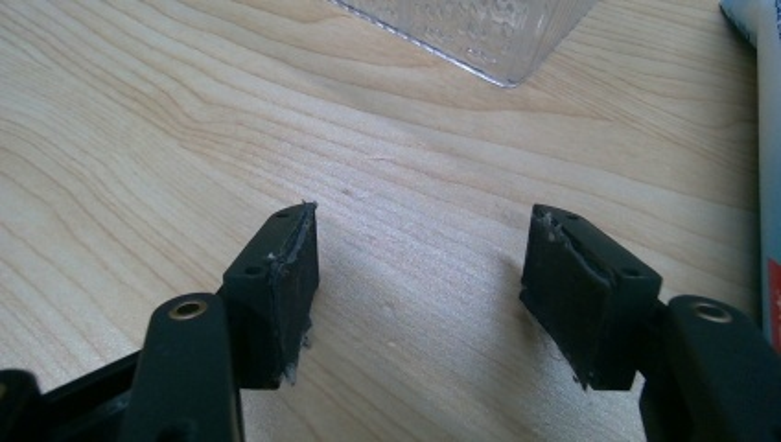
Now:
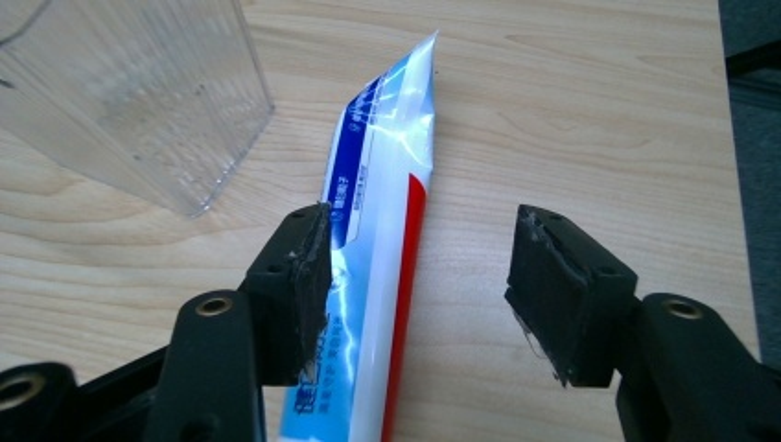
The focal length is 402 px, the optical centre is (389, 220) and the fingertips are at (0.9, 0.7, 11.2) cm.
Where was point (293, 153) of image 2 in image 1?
[634, 48]
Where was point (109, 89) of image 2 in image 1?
out of view
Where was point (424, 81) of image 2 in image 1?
out of view
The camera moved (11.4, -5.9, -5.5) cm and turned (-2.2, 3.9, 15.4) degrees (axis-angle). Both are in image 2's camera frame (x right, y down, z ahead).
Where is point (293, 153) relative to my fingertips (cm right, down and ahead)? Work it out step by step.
Same point in image 1: (634, 48)
Lens distortion: small
With the camera's turn undone = (634, 48) rotated by (2.2, -3.9, -15.4) degrees = (548, -19)
Disparity in x = 548 - 293 = 255 px
Pixels from centre = 548 - 389 = 159 px
Depth = (focal length × move right - pixels from centre × move ahead) / disparity = (402 × 11.4 - 159 × (-5.5)) / 255 = (4582.8 - (-874.5)) / 255 = 5457.3 / 255 = 21.4 cm
Right of the camera = (x - centre x) × depth / focal length = (293 - 389) × 21.4 / 402 = -5.1 cm
Down from the camera = (y - centre y) × depth / focal length = (153 - 220) × 21.4 / 402 = -3.6 cm
From the fingertips = (right, down, depth) - fingertips = (-5.1, -3.6, 21.4) - (0.9, 0.7, 11.2) = (-6.0, -4.3, 10.2) cm
Between the fingers? no
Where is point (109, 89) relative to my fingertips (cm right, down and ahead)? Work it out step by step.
Same point in image 1: out of view, so can't triangulate
Depth by eye ≈ 13.2 cm
Right of the camera = (x - centre x) × depth / focal length = (109 - 389) × 13.2 / 402 = -9.2 cm
Down from the camera = (y - centre y) × depth / focal length = (89 - 220) × 13.2 / 402 = -4.3 cm
From the fingertips = (right, down, depth) - fingertips = (-9.2, -4.3, 13.2) - (0.9, 0.7, 11.2) = (-10.1, -5.0, 2.0) cm
Between the fingers? no
